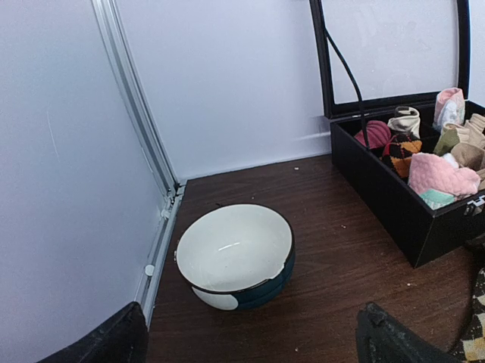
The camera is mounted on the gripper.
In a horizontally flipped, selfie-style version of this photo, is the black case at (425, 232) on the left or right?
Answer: left
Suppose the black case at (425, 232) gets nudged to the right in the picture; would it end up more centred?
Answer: no
